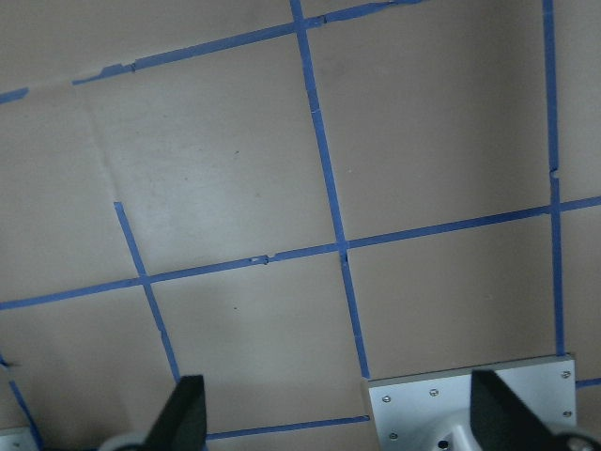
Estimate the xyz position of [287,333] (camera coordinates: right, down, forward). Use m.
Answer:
(-0.019, 0.136, 0.554)

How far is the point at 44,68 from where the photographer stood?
46.6 cm

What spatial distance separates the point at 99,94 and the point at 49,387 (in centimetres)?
41.3

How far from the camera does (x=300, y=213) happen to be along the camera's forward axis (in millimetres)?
502

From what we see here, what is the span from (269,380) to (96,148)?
0.36 metres

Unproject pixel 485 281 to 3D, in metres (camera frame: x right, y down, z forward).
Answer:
(0.216, 0.066, 0.515)

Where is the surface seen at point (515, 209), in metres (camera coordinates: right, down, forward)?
(0.236, -0.018, 0.485)

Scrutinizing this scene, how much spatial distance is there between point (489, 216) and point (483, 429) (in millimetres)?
394

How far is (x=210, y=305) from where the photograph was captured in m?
0.55

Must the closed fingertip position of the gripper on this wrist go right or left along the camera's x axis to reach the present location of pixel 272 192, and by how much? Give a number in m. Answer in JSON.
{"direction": "left", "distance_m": 0.045}

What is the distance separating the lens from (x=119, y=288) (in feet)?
1.80

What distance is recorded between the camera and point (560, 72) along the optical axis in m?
0.44

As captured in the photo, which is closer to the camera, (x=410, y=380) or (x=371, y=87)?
(x=371, y=87)

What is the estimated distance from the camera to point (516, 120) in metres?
0.46

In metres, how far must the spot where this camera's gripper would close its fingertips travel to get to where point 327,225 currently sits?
0.35

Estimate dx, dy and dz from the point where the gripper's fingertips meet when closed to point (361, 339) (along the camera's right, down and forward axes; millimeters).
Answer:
(62, 86, 391)

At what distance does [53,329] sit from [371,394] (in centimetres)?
42.6

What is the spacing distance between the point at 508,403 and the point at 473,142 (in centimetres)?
39.1

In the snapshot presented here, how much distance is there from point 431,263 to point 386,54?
0.24 metres

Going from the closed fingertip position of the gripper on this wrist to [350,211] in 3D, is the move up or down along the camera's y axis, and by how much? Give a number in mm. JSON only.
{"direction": "up", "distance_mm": 73}

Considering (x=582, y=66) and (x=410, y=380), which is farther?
(x=410, y=380)

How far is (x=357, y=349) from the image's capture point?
1.824 feet

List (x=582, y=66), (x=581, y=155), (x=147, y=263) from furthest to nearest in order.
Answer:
(x=147, y=263) > (x=581, y=155) > (x=582, y=66)

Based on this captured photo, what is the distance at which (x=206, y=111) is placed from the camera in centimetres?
47.1

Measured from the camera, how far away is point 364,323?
1.782ft

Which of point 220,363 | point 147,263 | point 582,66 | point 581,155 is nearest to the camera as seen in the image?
point 582,66

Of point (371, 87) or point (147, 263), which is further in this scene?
point (147, 263)
